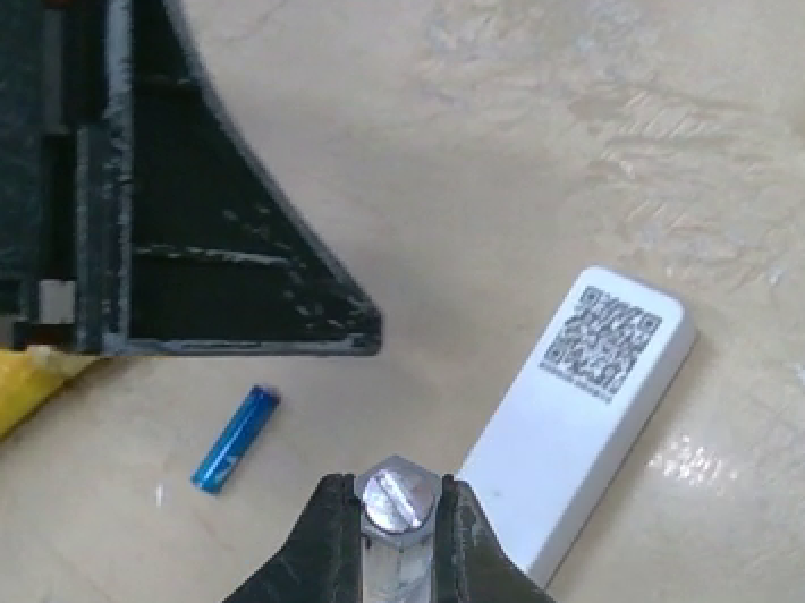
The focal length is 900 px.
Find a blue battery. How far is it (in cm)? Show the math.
Location: (261, 402)
Opposite edges: (202, 490), (269, 390)
Span in the image = sqrt((269 - 202)^2 + (490 - 390)^2) = 120 px
Actual span: about 4.3 cm
Depth = focal length * actual span / span in the image = 900 * 4.3 / 120 = 32.2 cm
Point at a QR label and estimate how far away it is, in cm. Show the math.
Location: (604, 338)
Opposite edges: (576, 383), (625, 302)
Span in the image = sqrt((625 - 576)^2 + (383 - 302)^2) = 95 px
Actual span: about 2.7 cm
Depth = focal length * actual span / span in the image = 900 * 2.7 / 95 = 25.6 cm
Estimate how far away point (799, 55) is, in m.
0.276
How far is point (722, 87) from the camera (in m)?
0.284
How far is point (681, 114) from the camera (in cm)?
28.8
